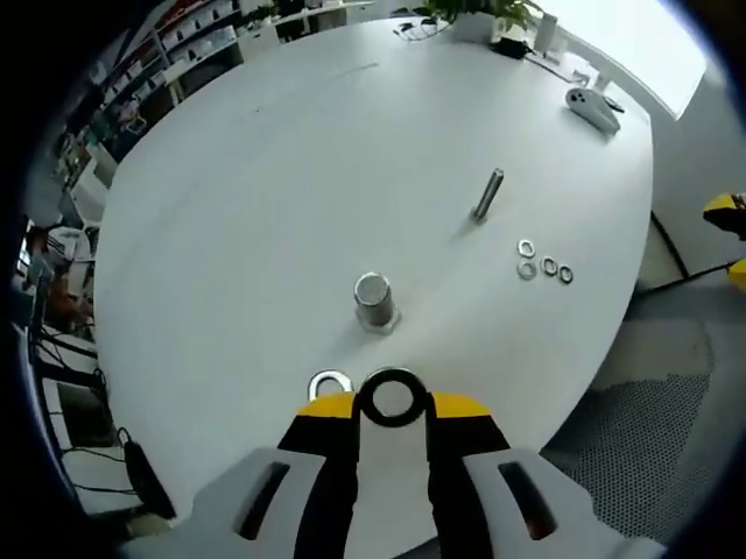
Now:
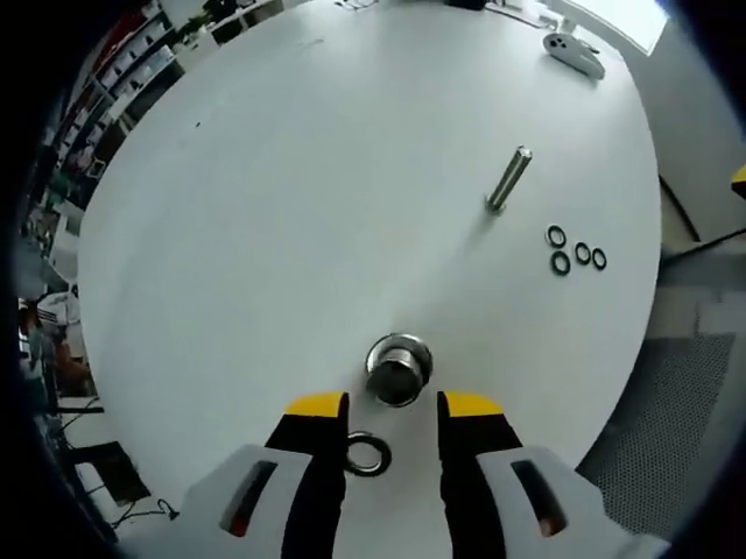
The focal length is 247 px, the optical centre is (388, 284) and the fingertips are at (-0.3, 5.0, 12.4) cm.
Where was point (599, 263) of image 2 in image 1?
[566, 278]
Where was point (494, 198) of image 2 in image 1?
[478, 210]
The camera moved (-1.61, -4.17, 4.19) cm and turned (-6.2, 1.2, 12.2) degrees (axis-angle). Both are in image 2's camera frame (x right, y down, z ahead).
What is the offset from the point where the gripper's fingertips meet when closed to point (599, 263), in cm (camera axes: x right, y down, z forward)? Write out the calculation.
Match in image 1: (566, 278)
Lens distortion: significant, but it mostly cancels in the depth
With the camera's turn undone = (566, 278) rotated by (6.2, -1.2, -12.2) degrees = (553, 214)
Disparity in y = 214 - 263 = -49 px
Pixels from centre = 214 - 284 = -70 px
Depth = (focal length * move down - pixels from centre * move ahead) / disparity = (247 * (-4.17) - (-70) * 4.19) / (-49) = (-1029.99 - (-293.3)) / (-49) = -736.69 / (-49) = 15.0 cm
Right of the camera ≈ 17.7 cm
Down from the camera ≈ -1.7 cm
From the fingertips = (right, down, depth) - fingertips = (17.7, -1.7, 15.0) - (-0.3, 5.0, 12.4) = (18.0, -6.7, 2.6) cm
Between the fingers? no
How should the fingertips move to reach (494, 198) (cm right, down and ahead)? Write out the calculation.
Match in image 1: (478, 210)
Lens distortion: too large to triangulate
Depth by eye ≈ 15.1 cm
Right of the camera ≈ 7.3 cm
Down from the camera ≈ -5.9 cm
From the fingertips = (right, down, depth) - fingertips = (7.3, -5.9, 15.1) - (-0.3, 5.0, 12.4) = (7.6, -10.9, 2.7) cm
Between the fingers? no
